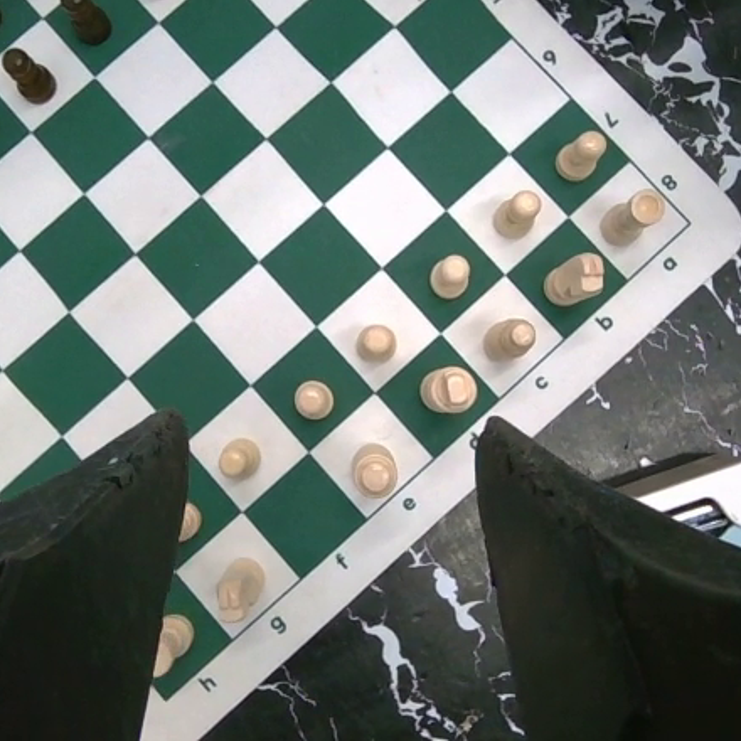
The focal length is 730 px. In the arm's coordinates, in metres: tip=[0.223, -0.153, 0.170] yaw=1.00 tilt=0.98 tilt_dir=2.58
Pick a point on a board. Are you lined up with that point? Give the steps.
Board: pixel (142, 260)
Going straight down, the gripper lands at: (337, 423)
Offset right in the picture ≈ -0.083 m
Offset up in the picture ≈ 0.069 m
Picture right, in the arm's axes = (cos(yaw), sin(yaw)) = (cos(1.00), sin(1.00)) = (0.540, 0.841)
Picture up, in the arm's axes = (-sin(yaw), cos(yaw)) = (-0.841, 0.540)
Move = offset right * picture right + offset up * picture up = -0.083 * (0.540, 0.841) + 0.069 * (-0.841, 0.540) = (-0.103, -0.033) m
Goal = tip + move = (0.223, -0.153) + (-0.103, -0.033) = (0.120, -0.186) m
Length of the move = sqrt((-0.103)^2 + (-0.033)^2) = 0.108 m
Lined up (within 0.02 m)? 0.108 >= 0.02, so no
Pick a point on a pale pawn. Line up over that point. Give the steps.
Pale pawn: pixel (578, 155)
Going straight down, the gripper lands at: (337, 423)
Offset right in the picture ≈ 0.096 m
Offset up in the picture ≈ 0.107 m
Picture right, in the arm's axes = (cos(yaw), sin(yaw)) = (cos(1.00), sin(1.00)) = (0.540, 0.841)
Picture up, in the arm's axes = (-sin(yaw), cos(yaw)) = (-0.841, 0.540)
Move = offset right * picture right + offset up * picture up = 0.096 * (0.540, 0.841) + 0.107 * (-0.841, 0.540) = (-0.038, 0.139) m
Goal = tip + move = (0.223, -0.153) + (-0.038, 0.139) = (0.185, -0.014) m
Length of the move = sqrt((-0.038)^2 + 0.139^2) = 0.144 m
Lined up before moving (within 0.02 m)? 0.144 >= 0.02, so no
